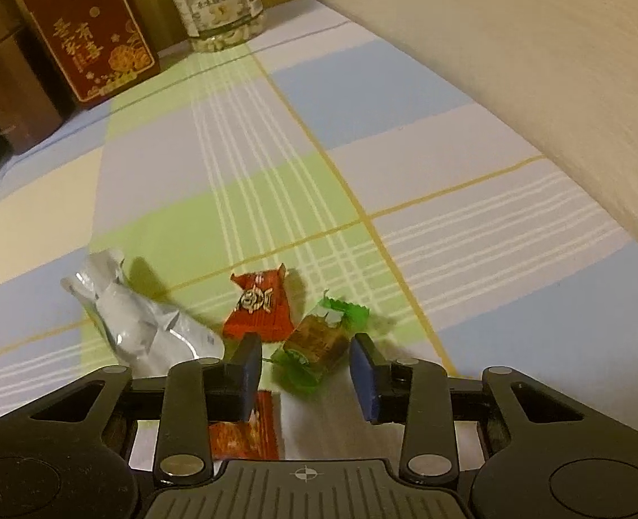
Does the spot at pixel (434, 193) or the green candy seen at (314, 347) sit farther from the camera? The spot at pixel (434, 193).
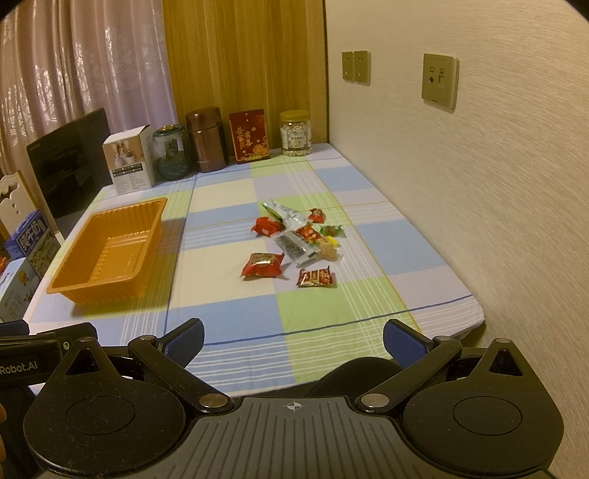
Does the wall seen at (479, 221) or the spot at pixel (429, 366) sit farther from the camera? The wall seen at (479, 221).
